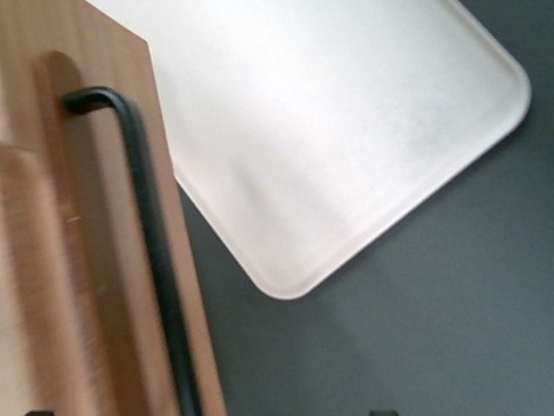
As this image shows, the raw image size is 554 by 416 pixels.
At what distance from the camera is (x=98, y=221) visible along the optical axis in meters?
0.20

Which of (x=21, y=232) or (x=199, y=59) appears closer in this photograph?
(x=21, y=232)

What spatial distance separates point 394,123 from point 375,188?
0.179 ft

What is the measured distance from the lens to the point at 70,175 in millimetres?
196

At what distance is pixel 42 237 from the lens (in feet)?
0.59

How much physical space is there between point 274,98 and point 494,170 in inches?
7.42

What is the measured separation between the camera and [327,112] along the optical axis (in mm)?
459

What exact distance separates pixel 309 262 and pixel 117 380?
0.29 meters

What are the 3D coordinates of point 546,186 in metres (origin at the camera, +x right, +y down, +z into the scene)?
(0.203, -0.016, 0.415)

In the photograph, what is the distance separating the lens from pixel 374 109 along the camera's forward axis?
44.9cm

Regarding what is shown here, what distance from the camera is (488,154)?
0.43m

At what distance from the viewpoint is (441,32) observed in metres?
0.44

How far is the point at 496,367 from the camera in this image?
423mm

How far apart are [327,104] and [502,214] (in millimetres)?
165

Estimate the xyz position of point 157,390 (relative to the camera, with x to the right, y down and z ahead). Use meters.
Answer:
(-0.049, 0.075, 0.211)

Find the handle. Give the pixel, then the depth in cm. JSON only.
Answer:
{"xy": [161, 278], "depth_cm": 19.5}

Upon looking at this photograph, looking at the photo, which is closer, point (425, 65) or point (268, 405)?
point (425, 65)

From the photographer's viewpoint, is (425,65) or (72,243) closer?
(72,243)
